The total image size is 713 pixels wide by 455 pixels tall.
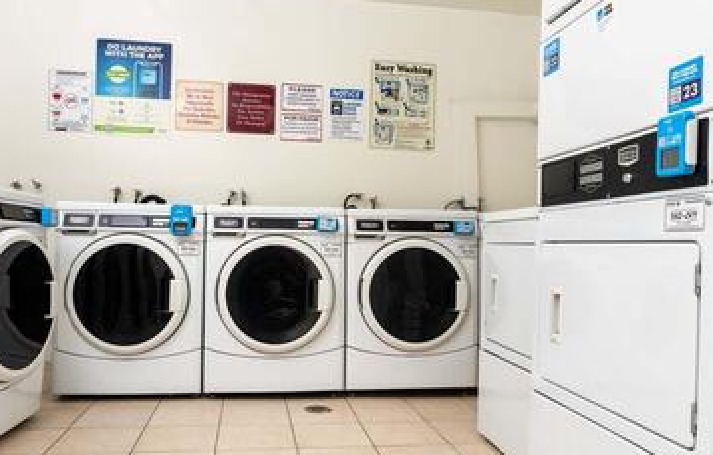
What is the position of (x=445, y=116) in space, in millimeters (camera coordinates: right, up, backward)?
(608, 762, -3808)

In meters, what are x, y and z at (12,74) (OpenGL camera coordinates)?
(-2.11, 0.93, -3.31)

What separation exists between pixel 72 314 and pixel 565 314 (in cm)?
227

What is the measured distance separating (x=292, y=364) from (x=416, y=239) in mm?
922

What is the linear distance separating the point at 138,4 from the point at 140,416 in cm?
250

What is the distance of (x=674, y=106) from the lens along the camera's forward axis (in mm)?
1129

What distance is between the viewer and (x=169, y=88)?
11.3 ft

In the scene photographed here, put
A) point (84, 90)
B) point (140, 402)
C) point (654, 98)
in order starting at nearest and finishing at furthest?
1. point (654, 98)
2. point (140, 402)
3. point (84, 90)

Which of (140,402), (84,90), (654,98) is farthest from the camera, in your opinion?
(84,90)

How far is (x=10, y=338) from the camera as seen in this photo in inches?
81.2

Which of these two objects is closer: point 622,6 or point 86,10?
point 622,6

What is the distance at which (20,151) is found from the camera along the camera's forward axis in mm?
3301

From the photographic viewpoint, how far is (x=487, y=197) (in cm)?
386

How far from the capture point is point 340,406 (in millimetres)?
2760

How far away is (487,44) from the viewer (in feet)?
12.8

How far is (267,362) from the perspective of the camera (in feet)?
9.26

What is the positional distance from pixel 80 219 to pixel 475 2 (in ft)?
9.37

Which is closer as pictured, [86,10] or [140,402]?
[140,402]

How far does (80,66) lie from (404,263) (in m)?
2.34

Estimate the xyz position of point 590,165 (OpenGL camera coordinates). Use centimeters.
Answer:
(59, 15, -140)

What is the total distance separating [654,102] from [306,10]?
2.89m

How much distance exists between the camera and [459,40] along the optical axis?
386 cm
